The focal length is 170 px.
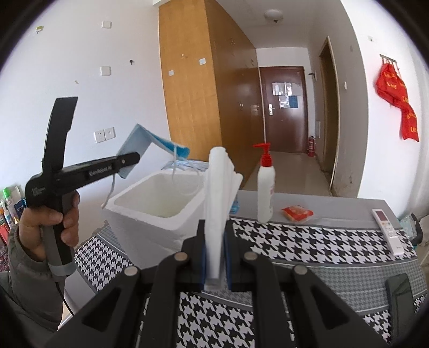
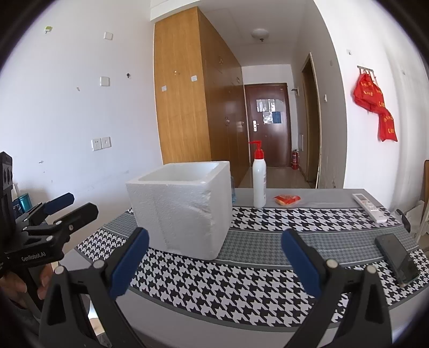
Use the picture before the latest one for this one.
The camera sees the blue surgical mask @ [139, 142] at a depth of 25 centimeters.
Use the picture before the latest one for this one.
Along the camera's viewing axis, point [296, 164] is 279 centimeters out.
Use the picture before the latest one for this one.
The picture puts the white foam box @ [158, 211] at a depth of 37 centimeters.
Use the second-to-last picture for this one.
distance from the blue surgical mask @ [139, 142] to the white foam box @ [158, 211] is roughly 18 centimeters
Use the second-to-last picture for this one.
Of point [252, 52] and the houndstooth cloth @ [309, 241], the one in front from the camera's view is the houndstooth cloth @ [309, 241].
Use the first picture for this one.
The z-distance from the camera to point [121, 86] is 102 centimeters.
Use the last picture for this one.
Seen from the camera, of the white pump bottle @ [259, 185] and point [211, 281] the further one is the white pump bottle @ [259, 185].
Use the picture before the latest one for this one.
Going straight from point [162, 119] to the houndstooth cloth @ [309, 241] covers 162 centimeters.
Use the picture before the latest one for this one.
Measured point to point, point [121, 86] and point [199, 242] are 145 centimeters apart.
